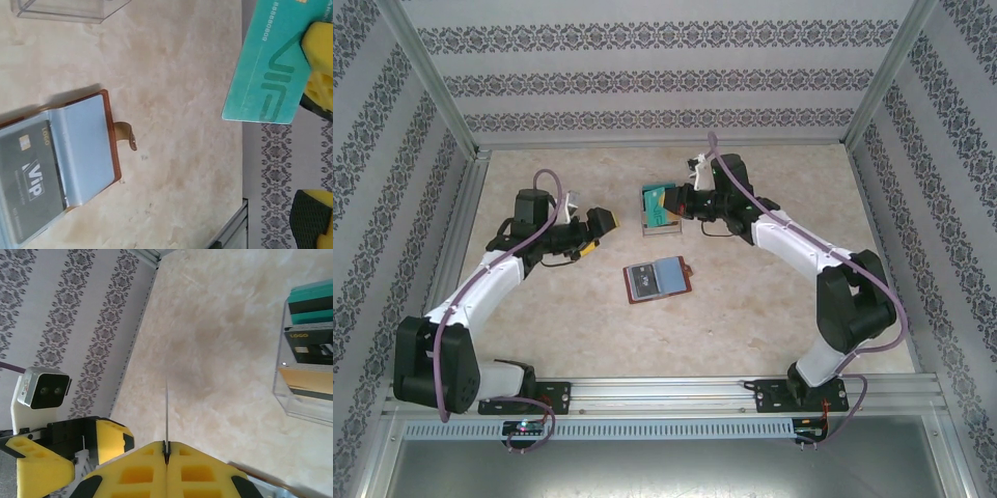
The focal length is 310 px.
Should the hand be moved left or right to match up with the dark grey VIP card at pixel (28, 170)?
=> left
Give the lateral move that would center the gripper on the teal VIP card at pixel (282, 41). A rough figure will do.
=> right: 76 millimeters
I'd like the distance from the camera to the teal VIP card at pixel (282, 41). A rough figure will do.
=> 164 millimeters
Give me the depth of the dark grey VIP card at pixel (28, 170). A rough figure will do.
=> 243 millimeters
In the picture from the camera on the wrist, what's the up/down difference between the teal VIP card at pixel (282, 41) and the gripper's direction line? A rough figure will do.
=> up: 24 millimeters
